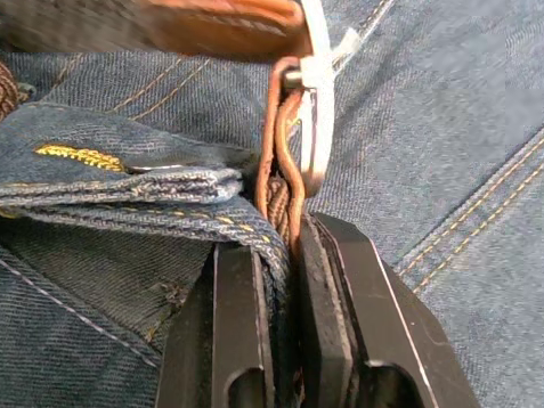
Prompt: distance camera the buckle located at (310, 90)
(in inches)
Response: Maybe 3.3 in.

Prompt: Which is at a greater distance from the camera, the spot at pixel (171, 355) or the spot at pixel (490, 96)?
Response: the spot at pixel (490, 96)

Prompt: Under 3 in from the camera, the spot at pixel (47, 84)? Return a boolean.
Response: False

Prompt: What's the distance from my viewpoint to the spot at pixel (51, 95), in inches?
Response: It's 5.2 in away.

